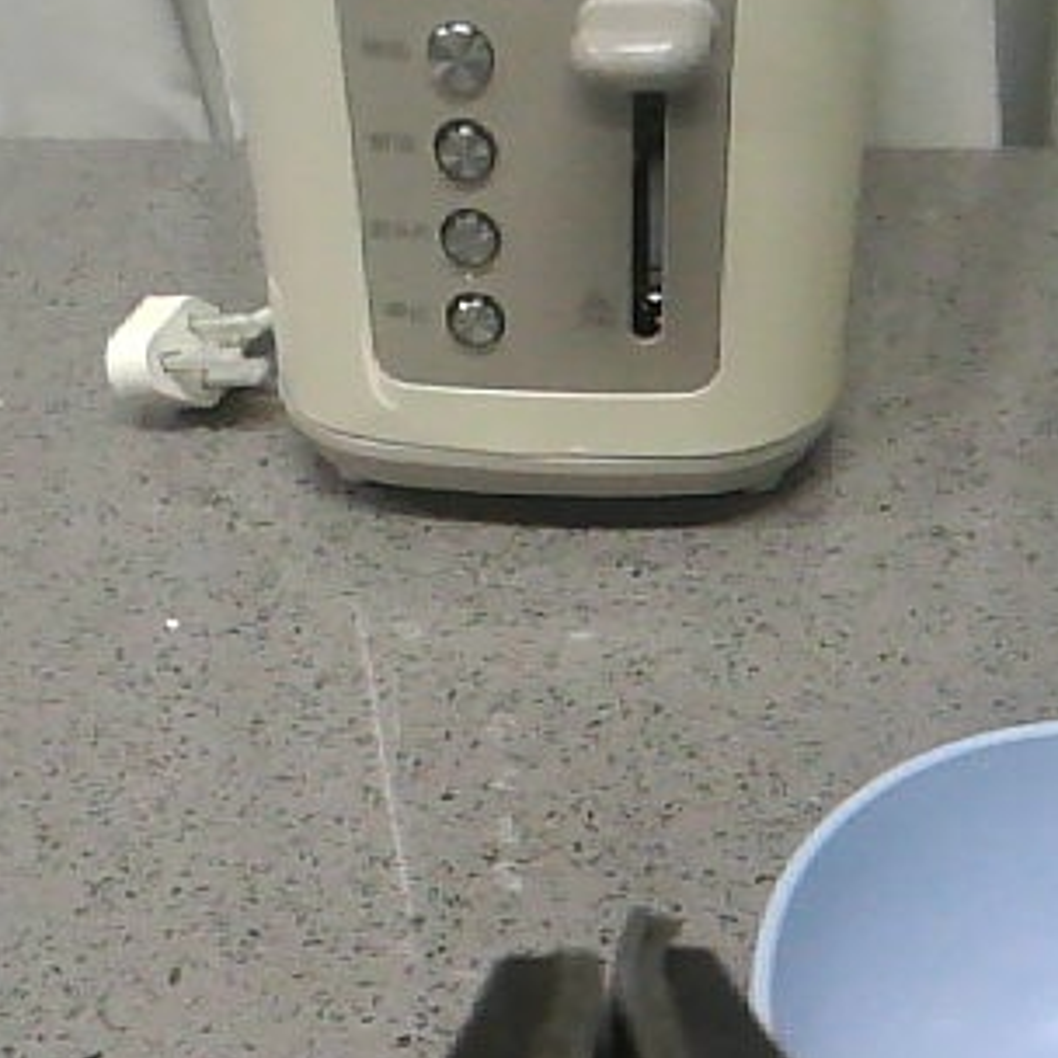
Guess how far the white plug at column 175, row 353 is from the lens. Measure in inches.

18.6in

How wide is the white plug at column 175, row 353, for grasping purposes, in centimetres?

3.6cm

